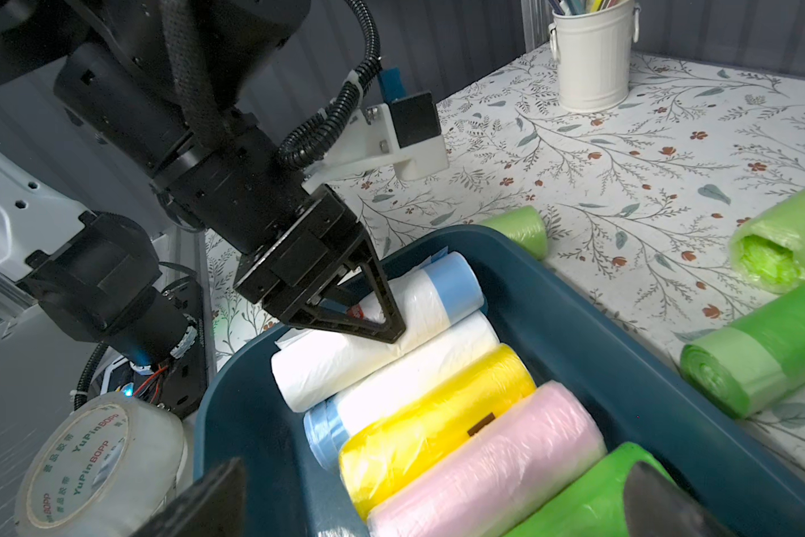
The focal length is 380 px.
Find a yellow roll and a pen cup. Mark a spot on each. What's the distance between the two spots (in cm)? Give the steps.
Yellow roll: at (406, 441), depth ≈ 22.7 cm
Pen cup: at (592, 39), depth ≈ 45.5 cm
Gap across the image ≈ 40.4 cm
Depth gap = 45.5 - 22.7 = 22.8 cm
Total distance = √(gap across the image² + depth gap²) = √(40.4² + 22.8²) = 46.4 cm
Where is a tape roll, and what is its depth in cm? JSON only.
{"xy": [63, 517], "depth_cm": 27.9}
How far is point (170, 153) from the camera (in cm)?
17.5
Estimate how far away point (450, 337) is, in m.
0.272
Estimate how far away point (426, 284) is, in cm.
25.7
